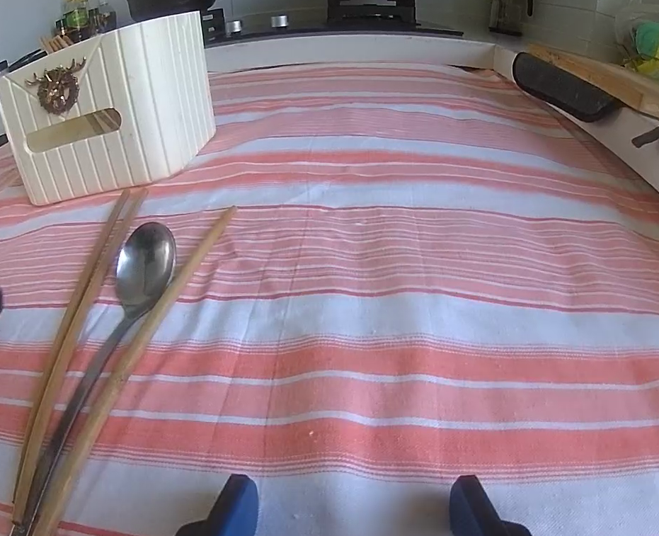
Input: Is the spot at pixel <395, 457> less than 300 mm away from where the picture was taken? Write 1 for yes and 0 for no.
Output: 1
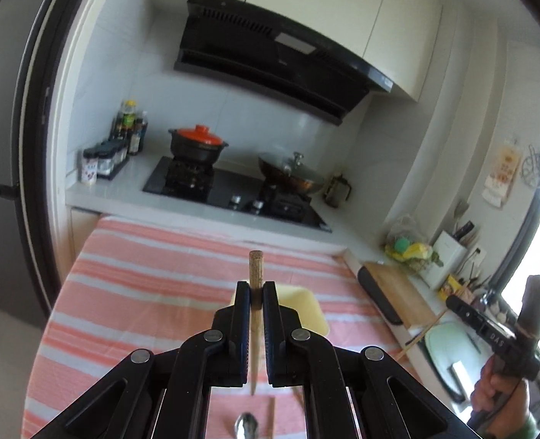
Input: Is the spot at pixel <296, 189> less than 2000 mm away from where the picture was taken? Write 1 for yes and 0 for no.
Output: 1
